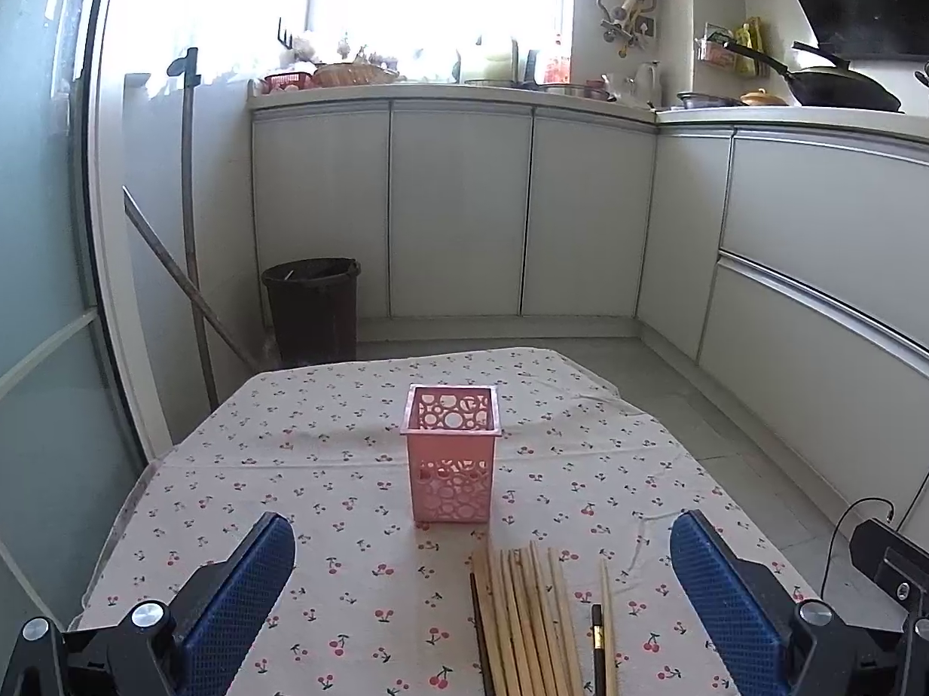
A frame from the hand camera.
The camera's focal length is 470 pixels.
Quick question, how long is the pink basket? Answer in a sentence.
At its longest, the pink basket measures roughly 12.2 centimetres.

Let's figure out how wide the pink basket is. Answer in a sentence.
In reality, the pink basket is 6.9 centimetres wide.

If you measured straight from the dark chopstick near (487,676) to the pink basket near (437,445) with a ruler, what would you get? Answer in a sentence.
In the real scene, the dark chopstick near (487,676) and the pink basket near (437,445) are separated by 18.0 centimetres, point to point.

